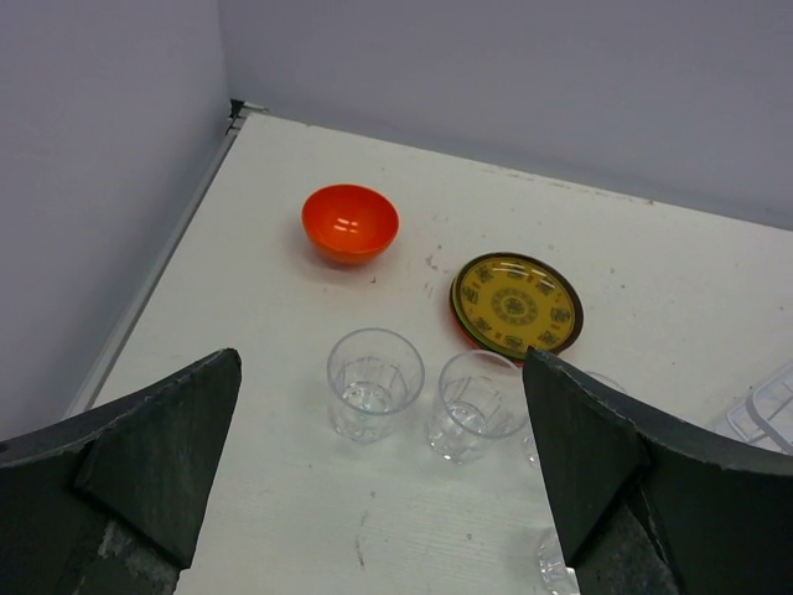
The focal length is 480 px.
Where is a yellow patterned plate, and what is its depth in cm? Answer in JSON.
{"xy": [513, 304], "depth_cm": 57.1}
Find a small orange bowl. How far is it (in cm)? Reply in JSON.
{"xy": [351, 222], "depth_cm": 59.1}
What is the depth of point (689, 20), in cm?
59.9
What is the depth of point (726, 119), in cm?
69.5
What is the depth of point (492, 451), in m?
0.478
